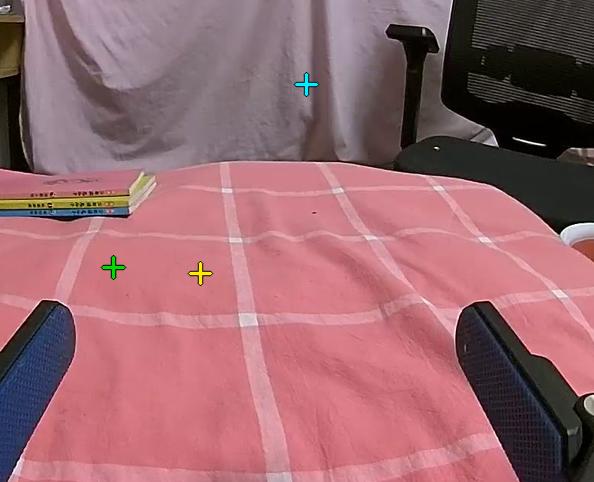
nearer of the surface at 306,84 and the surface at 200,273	The surface at 200,273.
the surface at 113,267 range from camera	28 centimeters.
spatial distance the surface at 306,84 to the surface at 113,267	95 centimeters.
